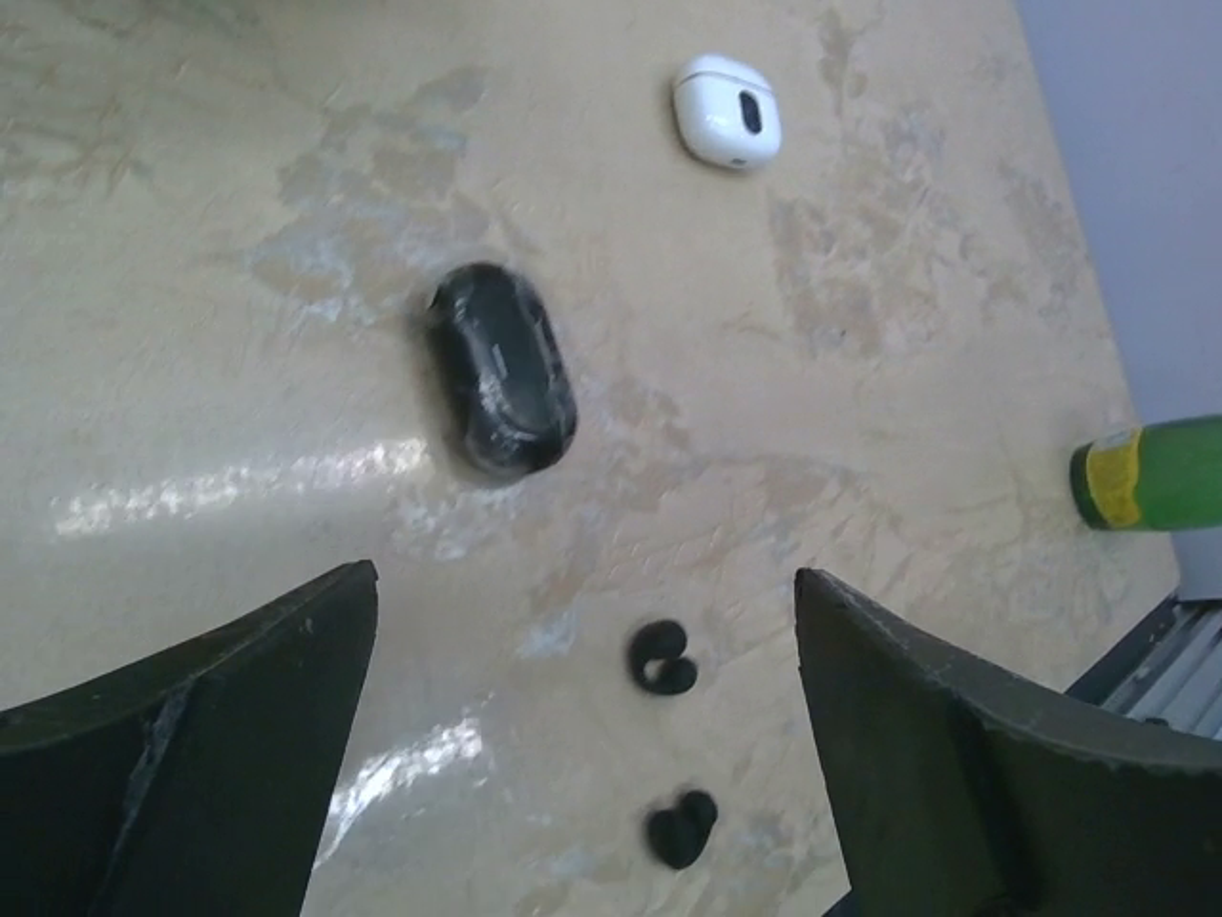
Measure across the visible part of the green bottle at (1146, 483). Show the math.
True size ≈ 6.4 cm
Edge pixels: (1146, 426), (1146, 530)
Size in pixels = 530 − 426 = 104 px
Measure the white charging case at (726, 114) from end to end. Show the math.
True size ≈ 4.6 cm
Edge pixels: (715, 57), (738, 169)
Size in pixels = √((738 − 715)² + (169 − 57)²) = 114 px
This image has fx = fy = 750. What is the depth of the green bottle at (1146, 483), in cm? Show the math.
Distance from the camera = focal length × true size ÷ size in pixels = 750 × 6.4 ÷ 104 = 46.2 cm
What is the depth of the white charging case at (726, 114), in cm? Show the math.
Distance from the camera = focal length × true size ÷ size in pixels = 750 × 4.6 ÷ 114 = 30.3 cm
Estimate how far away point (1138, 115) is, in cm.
58.4
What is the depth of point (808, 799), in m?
0.293
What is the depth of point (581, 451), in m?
0.260
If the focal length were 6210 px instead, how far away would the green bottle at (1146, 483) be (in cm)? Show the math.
Distance from the camera = focal length × true size ÷ size in pixels = 6210 × 6.4 ÷ 104 = 382.2 cm
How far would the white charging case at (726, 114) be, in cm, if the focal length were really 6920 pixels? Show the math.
Distance from the camera = focal length × true size ÷ size in pixels = 6920 × 4.6 ÷ 114 = 279.2 cm
